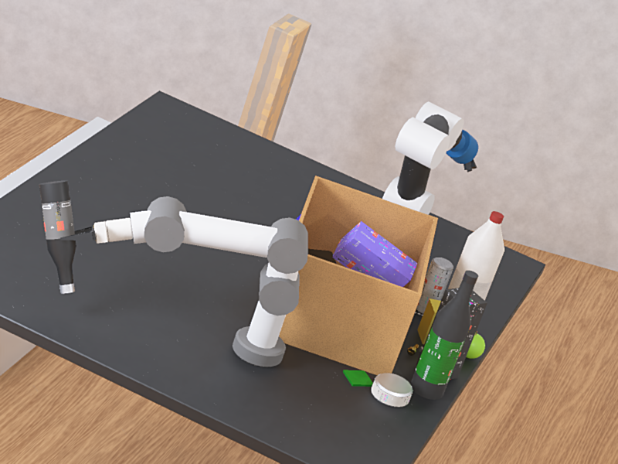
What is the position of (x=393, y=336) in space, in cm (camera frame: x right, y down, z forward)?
(18.3, 22.4, 429.1)

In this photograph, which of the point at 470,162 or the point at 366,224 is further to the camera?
the point at 470,162

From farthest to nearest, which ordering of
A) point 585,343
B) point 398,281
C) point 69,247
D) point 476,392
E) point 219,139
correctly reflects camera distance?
1. point 585,343
2. point 476,392
3. point 219,139
4. point 398,281
5. point 69,247

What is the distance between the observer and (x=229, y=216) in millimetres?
4783

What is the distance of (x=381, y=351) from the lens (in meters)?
4.312

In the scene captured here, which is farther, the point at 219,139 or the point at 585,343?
the point at 585,343

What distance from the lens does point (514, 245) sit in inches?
286.18

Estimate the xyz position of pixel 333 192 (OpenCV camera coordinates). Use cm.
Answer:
(5.6, -9.0, 460.2)

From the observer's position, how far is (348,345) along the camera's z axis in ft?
14.164

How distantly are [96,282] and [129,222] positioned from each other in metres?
0.246

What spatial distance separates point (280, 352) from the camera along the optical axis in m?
4.230

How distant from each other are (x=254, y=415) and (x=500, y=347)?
2615 mm

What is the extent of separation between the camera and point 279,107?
19.954ft

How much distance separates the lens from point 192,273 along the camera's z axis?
4.486 m

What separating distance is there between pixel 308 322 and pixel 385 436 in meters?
0.331

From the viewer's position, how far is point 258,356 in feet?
13.799

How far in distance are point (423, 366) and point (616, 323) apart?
2794 mm
